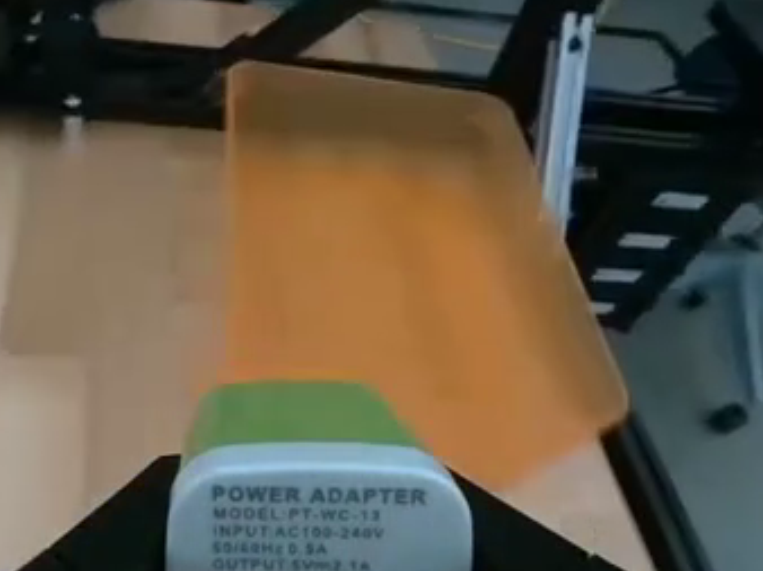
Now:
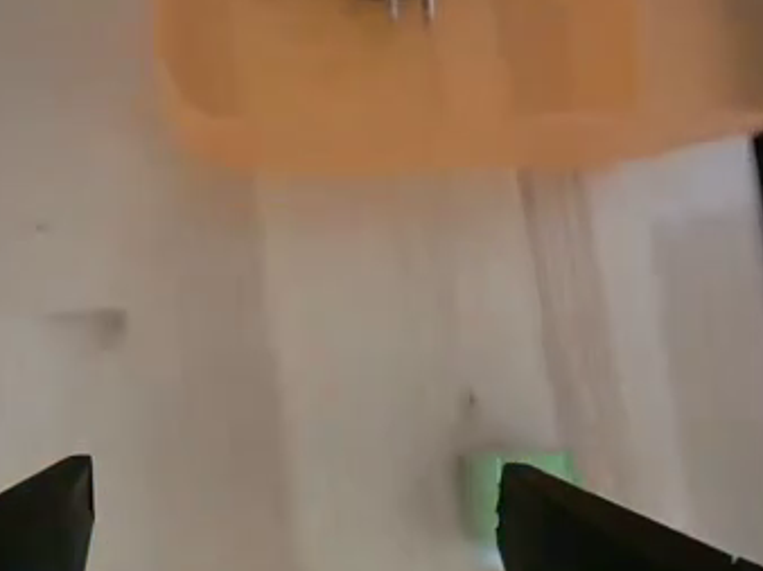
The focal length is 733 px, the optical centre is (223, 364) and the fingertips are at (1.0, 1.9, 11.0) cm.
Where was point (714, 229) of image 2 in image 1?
[603, 526]
